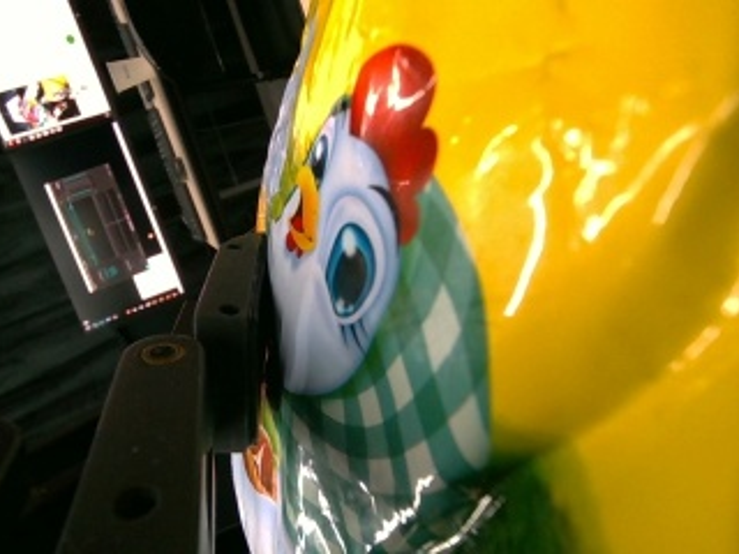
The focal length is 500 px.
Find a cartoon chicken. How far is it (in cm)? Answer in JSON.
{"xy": [342, 227], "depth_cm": 7.7}
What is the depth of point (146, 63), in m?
1.272
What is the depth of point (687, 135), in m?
0.044
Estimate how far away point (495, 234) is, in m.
0.056
